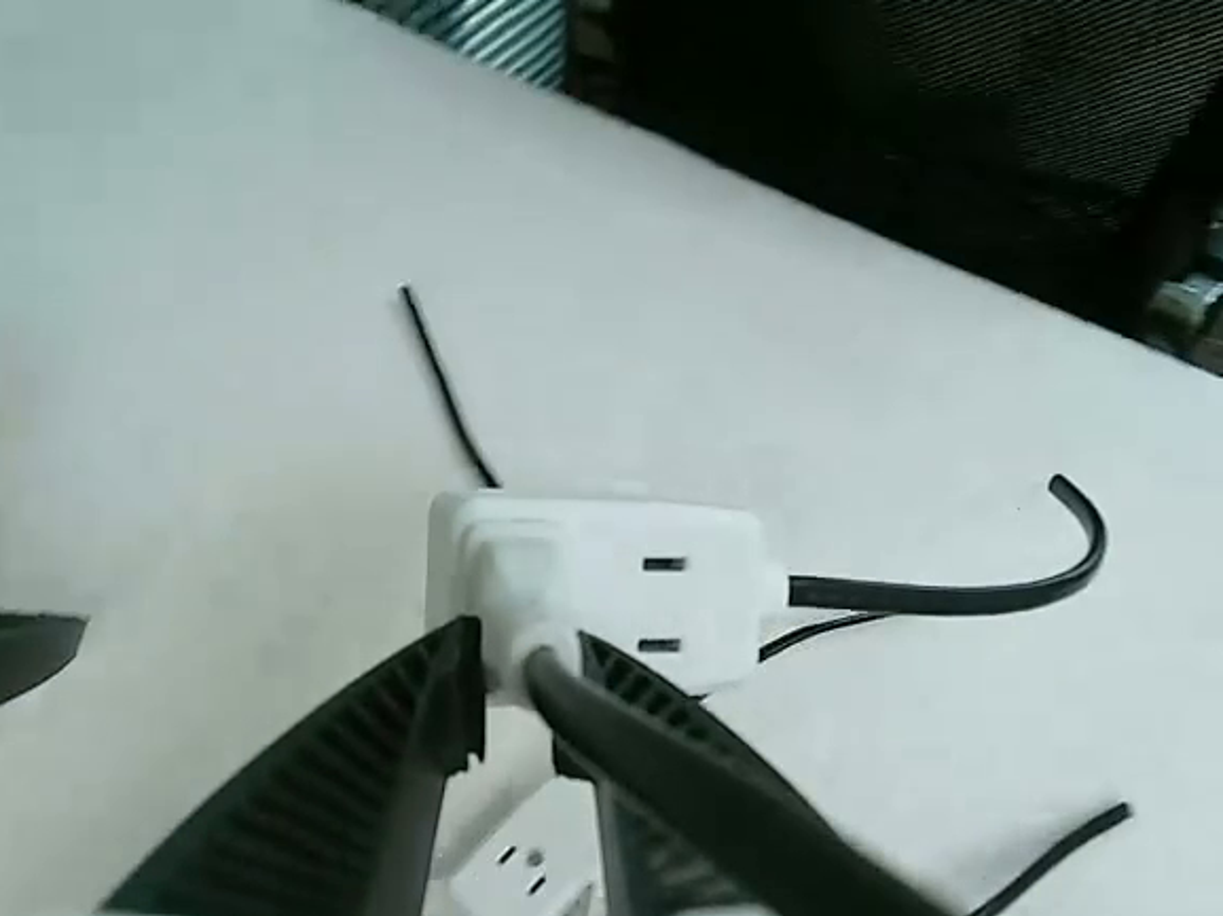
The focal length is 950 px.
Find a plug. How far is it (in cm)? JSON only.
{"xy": [530, 872], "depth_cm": 26.3}
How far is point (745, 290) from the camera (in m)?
0.408
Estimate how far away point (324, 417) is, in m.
0.365
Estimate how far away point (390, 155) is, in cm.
44.6
